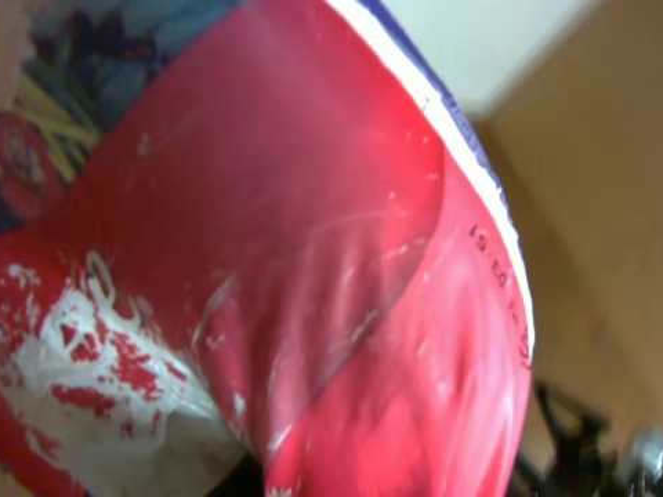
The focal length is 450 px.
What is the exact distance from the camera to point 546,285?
84.8 centimetres

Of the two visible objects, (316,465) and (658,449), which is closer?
(316,465)

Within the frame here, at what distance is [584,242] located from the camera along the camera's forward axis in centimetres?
87.9

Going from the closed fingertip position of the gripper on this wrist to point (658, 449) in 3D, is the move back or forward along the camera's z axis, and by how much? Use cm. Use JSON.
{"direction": "forward", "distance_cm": 26.6}

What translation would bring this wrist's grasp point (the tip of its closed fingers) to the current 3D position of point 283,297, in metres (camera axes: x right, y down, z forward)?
(-0.012, -0.027, -0.029)

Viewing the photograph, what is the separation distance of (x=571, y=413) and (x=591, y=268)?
0.53 metres

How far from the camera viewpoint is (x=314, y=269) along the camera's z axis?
67 mm

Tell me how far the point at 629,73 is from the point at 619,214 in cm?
25.3

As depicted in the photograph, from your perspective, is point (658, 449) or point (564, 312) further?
point (564, 312)

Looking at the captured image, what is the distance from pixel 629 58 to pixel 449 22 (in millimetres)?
334

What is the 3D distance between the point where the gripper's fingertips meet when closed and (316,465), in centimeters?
3.3

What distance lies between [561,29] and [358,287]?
38.61 inches

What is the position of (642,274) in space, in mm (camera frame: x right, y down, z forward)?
(586, 48, 801)

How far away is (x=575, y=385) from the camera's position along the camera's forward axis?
0.75 meters

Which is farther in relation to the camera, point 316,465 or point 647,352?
point 647,352

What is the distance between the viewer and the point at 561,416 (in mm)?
450

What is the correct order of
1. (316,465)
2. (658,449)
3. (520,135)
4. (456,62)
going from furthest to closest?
(520,135) > (456,62) > (658,449) > (316,465)

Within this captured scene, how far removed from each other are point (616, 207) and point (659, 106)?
0.19 metres

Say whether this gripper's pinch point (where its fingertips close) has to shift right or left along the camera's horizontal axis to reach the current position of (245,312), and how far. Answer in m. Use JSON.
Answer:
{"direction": "left", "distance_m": 0.018}

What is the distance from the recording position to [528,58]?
89.4 cm

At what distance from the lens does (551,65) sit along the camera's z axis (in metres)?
0.86

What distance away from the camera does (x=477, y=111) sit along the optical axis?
1.02 meters

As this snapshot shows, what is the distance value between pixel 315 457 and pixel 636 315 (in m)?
0.97

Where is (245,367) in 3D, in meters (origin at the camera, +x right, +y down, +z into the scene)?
(-0.012, 0.017, 0.066)

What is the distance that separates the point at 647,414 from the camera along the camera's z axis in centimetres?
81.2

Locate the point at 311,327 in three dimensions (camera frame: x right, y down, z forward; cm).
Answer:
(-0.3, 1.2, 6.6)

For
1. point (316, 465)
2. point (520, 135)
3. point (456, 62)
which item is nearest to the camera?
point (316, 465)
